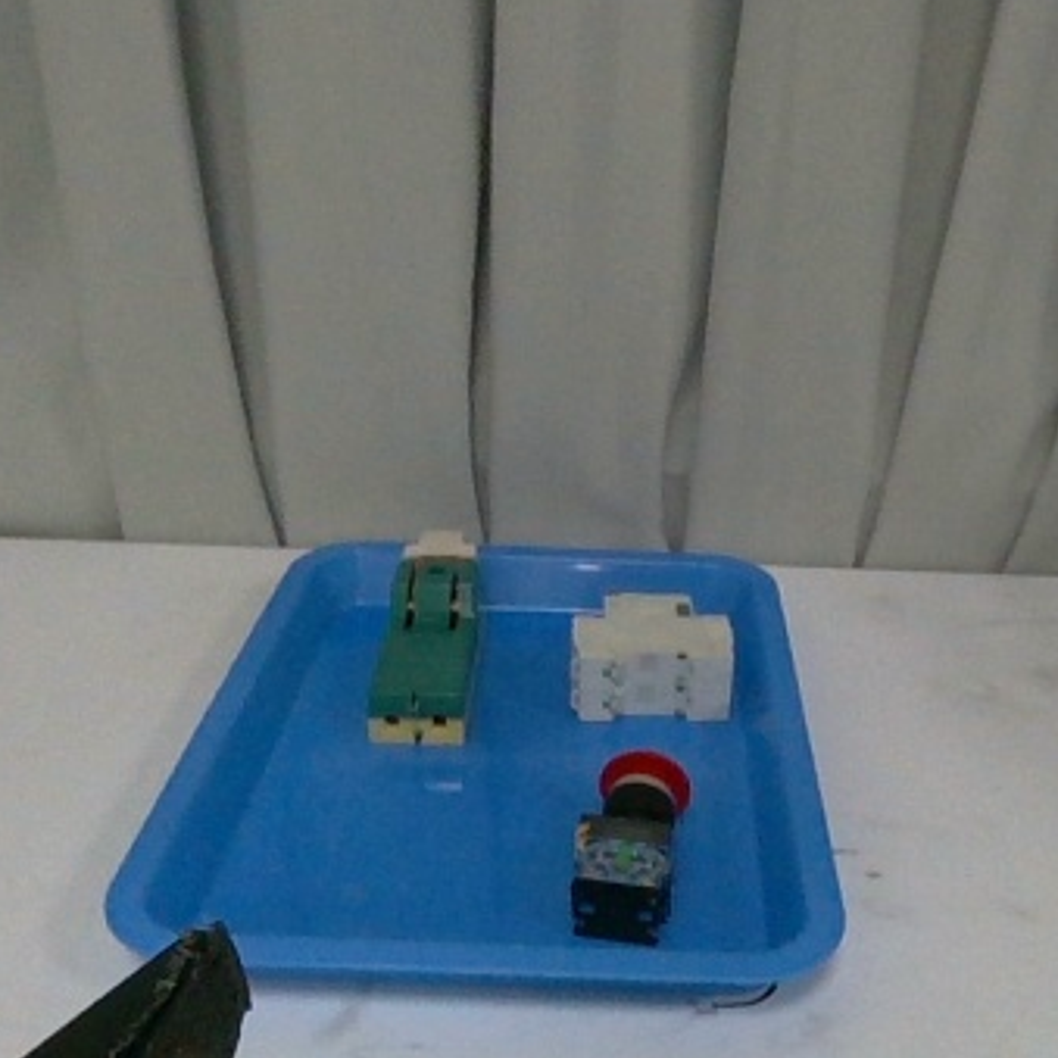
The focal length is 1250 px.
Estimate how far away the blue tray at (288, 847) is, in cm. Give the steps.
True size ≈ 26.2 cm
Edges: (188, 749), (817, 786)
Size in pixels = √((817 − 188)² + (786 − 749)²) = 630 px
Distance = focal length × true size / size in pixels = 1250 × 26.2 / 630 = 52.0 cm
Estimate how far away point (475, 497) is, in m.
0.728
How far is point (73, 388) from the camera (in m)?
0.693
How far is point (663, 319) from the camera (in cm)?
65.6
